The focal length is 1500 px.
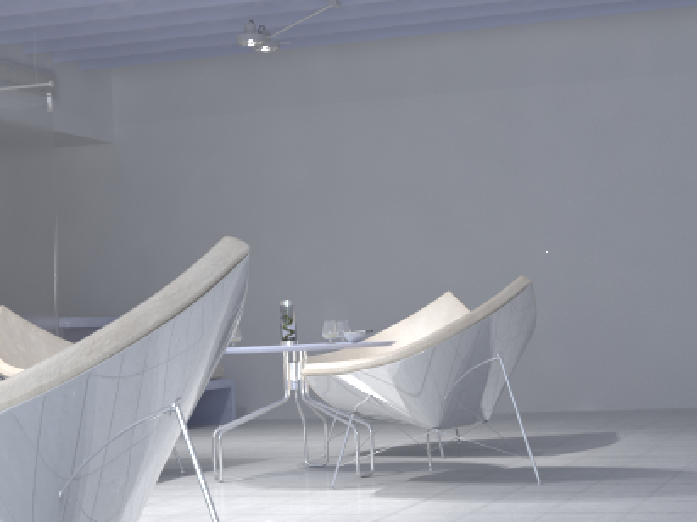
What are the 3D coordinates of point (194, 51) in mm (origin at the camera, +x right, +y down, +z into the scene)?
(-1029, -1399, 10173)

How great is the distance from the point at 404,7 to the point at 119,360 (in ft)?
22.2

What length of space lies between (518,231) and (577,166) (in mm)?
569

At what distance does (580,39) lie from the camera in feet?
31.9

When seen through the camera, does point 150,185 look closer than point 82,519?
No

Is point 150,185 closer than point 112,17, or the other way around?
point 112,17

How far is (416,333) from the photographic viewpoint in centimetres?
732

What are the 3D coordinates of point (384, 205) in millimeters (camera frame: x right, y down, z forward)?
(243, -370, 10154)

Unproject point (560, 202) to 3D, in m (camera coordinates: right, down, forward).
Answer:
(1.38, -0.38, 9.75)

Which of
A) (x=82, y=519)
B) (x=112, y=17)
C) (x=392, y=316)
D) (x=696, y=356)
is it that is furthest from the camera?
(x=392, y=316)

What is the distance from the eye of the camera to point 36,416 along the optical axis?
2.34m

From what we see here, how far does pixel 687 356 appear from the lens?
31.0ft

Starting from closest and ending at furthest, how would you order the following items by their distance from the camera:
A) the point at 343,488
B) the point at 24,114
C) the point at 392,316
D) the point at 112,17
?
the point at 343,488
the point at 24,114
the point at 112,17
the point at 392,316

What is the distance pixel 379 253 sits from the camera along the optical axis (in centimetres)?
1016

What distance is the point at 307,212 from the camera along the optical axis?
1034 cm

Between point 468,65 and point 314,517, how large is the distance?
226 inches

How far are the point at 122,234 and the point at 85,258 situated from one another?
0.34m

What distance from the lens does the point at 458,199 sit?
9.98 meters

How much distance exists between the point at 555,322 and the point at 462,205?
3.27 feet

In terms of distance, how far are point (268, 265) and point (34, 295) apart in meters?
2.60

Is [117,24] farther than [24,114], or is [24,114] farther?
[117,24]

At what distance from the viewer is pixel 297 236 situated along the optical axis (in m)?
10.4

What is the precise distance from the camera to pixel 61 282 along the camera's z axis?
10977 millimetres
